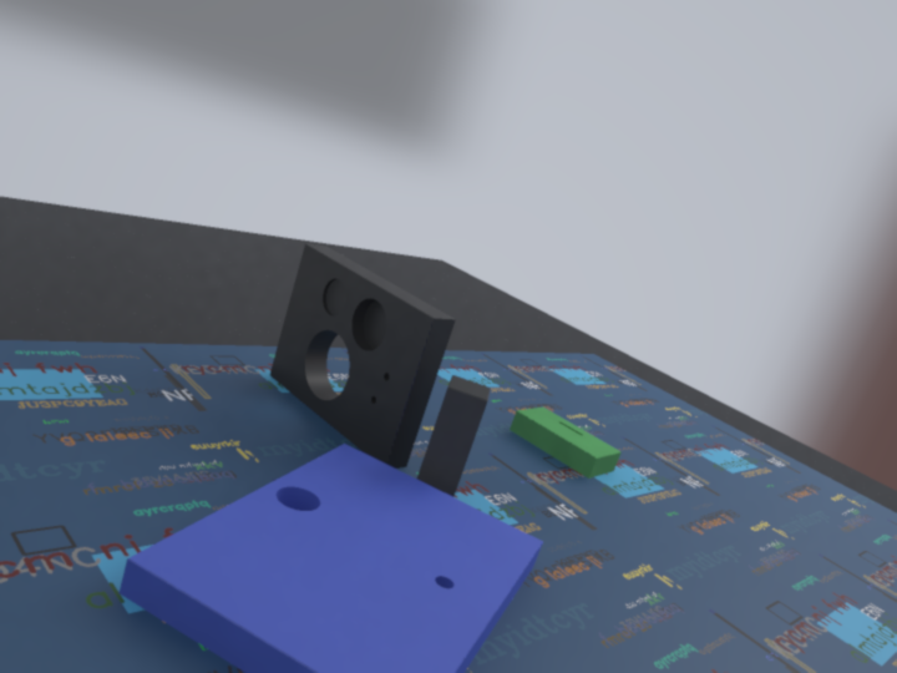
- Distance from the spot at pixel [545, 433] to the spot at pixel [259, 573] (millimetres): 341
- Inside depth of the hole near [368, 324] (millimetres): 11
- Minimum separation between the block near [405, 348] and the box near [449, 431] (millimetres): 13
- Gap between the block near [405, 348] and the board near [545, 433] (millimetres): 152
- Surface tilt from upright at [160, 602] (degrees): 0
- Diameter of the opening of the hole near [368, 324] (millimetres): 36
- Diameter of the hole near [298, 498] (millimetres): 24
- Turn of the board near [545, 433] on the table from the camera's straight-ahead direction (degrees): 53
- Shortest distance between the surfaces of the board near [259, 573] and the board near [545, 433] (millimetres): 170
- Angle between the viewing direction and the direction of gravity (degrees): 75
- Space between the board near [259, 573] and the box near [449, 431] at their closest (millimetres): 12
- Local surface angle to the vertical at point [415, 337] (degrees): 0
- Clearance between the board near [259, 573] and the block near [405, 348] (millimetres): 26
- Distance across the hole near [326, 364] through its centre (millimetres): 51
